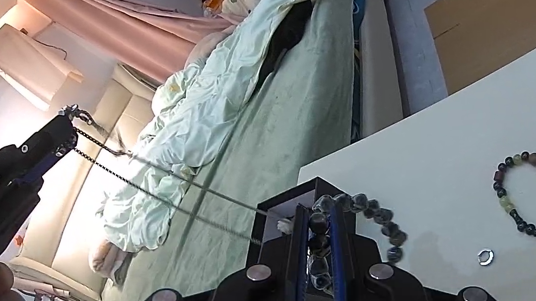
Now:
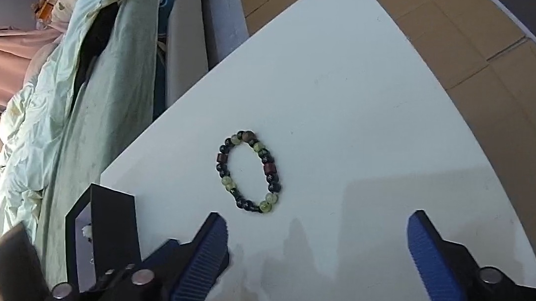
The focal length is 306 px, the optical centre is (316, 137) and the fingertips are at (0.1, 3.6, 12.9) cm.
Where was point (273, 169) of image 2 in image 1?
out of view
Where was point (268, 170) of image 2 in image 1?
out of view
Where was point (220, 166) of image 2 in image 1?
[497, 185]
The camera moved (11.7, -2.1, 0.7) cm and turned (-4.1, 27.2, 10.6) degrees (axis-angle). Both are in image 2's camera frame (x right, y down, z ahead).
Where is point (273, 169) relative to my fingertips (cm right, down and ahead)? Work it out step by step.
Same point in image 1: out of view, so can't triangulate
Depth by eye ≈ 22.1 cm
Right of the camera = (x - centre x) · depth / focal length = (273 - 316) · 22.1 / 306 = -3.1 cm
Down from the camera = (y - centre y) · depth / focal length = (169 - 137) · 22.1 / 306 = 2.3 cm
Offset = (right, down, depth) - fingertips = (-3.1, 2.3, 22.1) - (0.1, 3.6, 12.9) = (-3.2, -1.3, 9.2) cm
Between the fingers? no
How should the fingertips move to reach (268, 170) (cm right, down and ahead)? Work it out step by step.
Same point in image 1: out of view, so can't triangulate
Depth by eye ≈ 22.1 cm
Right of the camera = (x - centre x) · depth / focal length = (268 - 316) · 22.1 / 306 = -3.5 cm
Down from the camera = (y - centre y) · depth / focal length = (170 - 137) · 22.1 / 306 = 2.4 cm
Offset = (right, down, depth) - fingertips = (-3.5, 2.4, 22.1) - (0.1, 3.6, 12.9) = (-3.6, -1.2, 9.2) cm
Between the fingers? no
